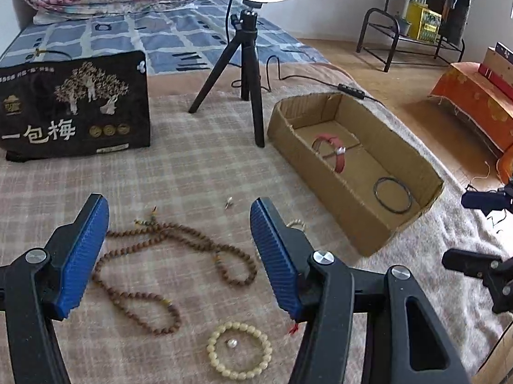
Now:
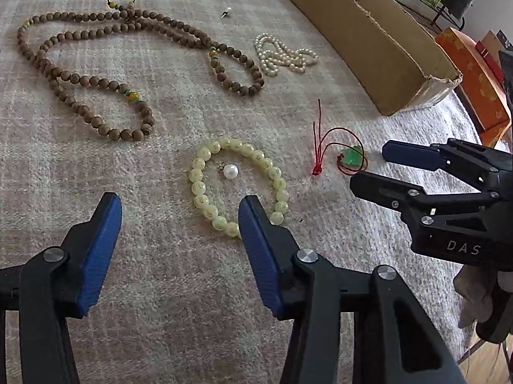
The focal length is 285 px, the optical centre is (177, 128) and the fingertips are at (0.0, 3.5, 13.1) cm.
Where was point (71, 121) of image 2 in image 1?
[128, 322]
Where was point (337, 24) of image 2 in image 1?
[322, 188]
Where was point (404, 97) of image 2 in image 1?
[378, 244]
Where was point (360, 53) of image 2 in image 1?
[341, 212]
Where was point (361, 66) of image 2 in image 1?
[345, 221]
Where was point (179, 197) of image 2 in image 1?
[201, 361]
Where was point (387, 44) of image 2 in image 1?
[361, 209]
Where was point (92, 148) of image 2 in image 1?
[145, 339]
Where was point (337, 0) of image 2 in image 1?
[319, 169]
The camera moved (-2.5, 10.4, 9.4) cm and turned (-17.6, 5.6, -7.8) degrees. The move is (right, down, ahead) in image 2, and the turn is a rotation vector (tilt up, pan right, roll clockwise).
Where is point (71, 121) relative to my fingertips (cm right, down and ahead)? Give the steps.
In image 1: (128, 322)
Lens distortion: too large to triangulate
Depth ≈ 16.0 cm
Right of the camera ≈ -6.2 cm
Down from the camera ≈ -0.4 cm
Offset = (right, down, depth) - fingertips = (-6.2, -0.4, 16.0) - (0.0, 3.5, 13.1) = (-6.2, -3.9, 2.9) cm
Is that point where the fingertips would close? no
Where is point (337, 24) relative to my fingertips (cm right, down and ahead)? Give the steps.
In image 1: (322, 188)
Lens distortion: too large to triangulate
Depth ≈ 25.3 cm
Right of the camera ≈ 17.0 cm
Down from the camera ≈ -11.0 cm
Offset = (right, down, depth) - fingertips = (17.0, -11.0, 25.3) - (0.0, 3.5, 13.1) = (17.0, -14.5, 12.2) cm
Is that point where the fingertips would close? no
